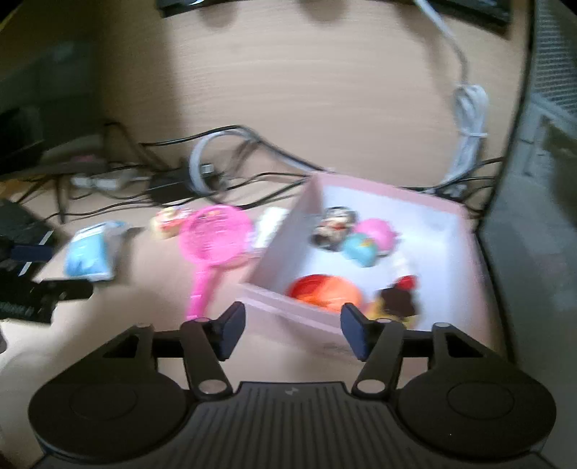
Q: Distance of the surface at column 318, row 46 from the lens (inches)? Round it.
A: It's about 11 in away.
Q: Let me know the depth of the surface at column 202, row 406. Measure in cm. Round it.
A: Depth: 5 cm.
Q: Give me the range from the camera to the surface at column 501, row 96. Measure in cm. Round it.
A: Looks like 24 cm.
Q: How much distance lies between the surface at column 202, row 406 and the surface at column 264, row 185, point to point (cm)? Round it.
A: Around 41 cm, point to point.
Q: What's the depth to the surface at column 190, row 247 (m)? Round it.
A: It's 0.30 m away.
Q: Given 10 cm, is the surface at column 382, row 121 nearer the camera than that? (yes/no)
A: no
